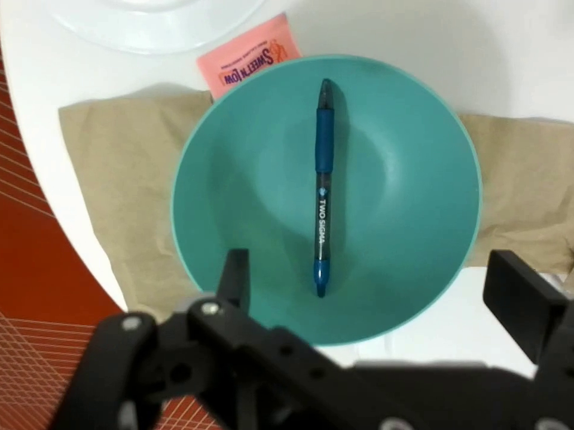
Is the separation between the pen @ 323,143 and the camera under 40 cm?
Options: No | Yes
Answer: Yes
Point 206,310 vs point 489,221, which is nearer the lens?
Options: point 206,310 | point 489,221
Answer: point 206,310
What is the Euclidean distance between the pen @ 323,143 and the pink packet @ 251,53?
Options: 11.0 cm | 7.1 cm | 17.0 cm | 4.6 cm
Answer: 7.1 cm
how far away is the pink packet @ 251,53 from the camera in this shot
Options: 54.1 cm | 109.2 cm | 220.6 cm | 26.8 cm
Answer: 26.8 cm
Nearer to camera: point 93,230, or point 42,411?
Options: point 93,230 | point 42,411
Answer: point 93,230
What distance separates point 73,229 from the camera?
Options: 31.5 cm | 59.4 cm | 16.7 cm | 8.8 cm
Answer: 31.5 cm
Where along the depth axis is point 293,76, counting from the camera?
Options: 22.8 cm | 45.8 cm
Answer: 22.8 cm
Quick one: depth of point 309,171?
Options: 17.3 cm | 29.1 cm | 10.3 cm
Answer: 29.1 cm
